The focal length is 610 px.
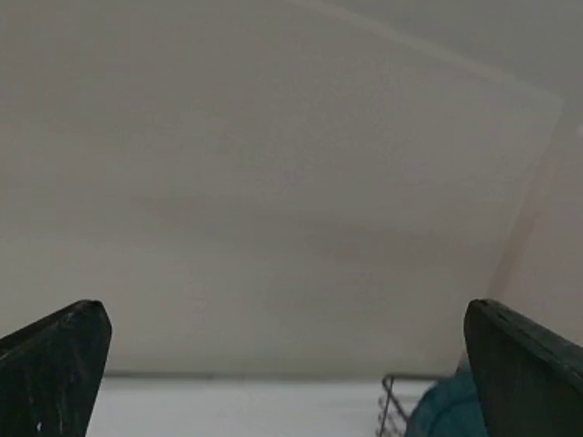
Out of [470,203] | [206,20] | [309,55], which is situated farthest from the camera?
[470,203]

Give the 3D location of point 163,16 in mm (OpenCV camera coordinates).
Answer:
(-142, -225, 688)

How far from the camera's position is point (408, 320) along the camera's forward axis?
1073 mm

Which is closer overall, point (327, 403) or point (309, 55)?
point (309, 55)

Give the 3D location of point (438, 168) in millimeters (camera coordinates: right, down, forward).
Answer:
(230, -78, 951)

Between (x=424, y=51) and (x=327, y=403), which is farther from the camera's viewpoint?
(x=327, y=403)

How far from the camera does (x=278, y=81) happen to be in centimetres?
78.0

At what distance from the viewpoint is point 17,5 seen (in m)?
0.63

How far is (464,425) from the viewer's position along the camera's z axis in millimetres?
822

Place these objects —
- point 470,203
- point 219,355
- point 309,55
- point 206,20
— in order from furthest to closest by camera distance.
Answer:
1. point 470,203
2. point 219,355
3. point 309,55
4. point 206,20

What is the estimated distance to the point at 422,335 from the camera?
3.632ft

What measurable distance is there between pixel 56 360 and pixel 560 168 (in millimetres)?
1052

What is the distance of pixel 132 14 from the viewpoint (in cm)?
67.5

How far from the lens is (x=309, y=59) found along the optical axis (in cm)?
78.4

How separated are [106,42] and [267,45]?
0.19 meters

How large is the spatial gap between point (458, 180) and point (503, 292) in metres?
0.28

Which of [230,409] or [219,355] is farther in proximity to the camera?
[219,355]

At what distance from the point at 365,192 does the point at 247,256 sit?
0.20m

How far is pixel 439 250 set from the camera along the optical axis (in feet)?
3.38

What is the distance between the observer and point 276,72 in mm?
773

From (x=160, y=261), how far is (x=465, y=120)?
50.3 cm

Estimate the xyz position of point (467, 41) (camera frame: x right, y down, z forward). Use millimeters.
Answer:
(259, -260, 893)

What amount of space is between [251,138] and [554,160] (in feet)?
1.85
